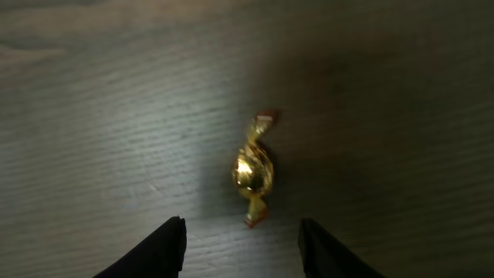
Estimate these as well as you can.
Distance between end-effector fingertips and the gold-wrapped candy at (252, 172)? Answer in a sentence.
The gold-wrapped candy at (252, 172) is located 3.3 centimeters from the end effector's fingertips.
